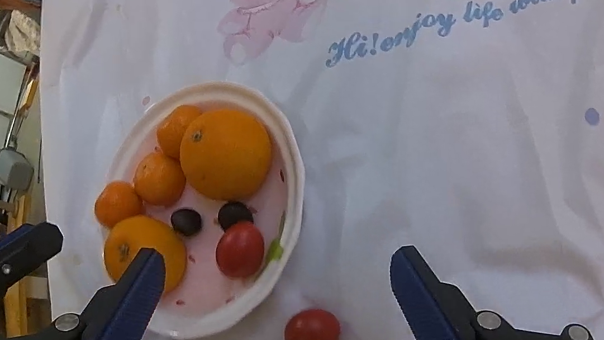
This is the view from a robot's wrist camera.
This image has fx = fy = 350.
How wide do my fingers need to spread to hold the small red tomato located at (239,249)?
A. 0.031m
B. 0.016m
A. 0.031m
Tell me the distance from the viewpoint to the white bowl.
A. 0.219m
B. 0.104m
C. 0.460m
A. 0.219m
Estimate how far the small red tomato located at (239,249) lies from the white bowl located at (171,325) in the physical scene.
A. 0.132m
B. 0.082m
B. 0.082m
